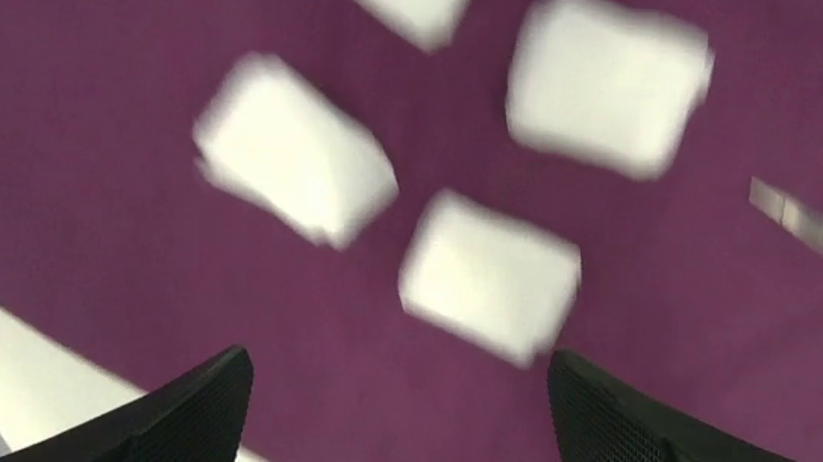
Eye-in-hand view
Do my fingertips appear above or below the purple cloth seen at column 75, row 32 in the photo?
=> Below.
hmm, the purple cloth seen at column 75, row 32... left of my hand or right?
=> Left.
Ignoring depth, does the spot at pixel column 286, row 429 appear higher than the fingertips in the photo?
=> No.
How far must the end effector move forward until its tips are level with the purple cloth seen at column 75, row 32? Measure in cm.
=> About 17.1cm.
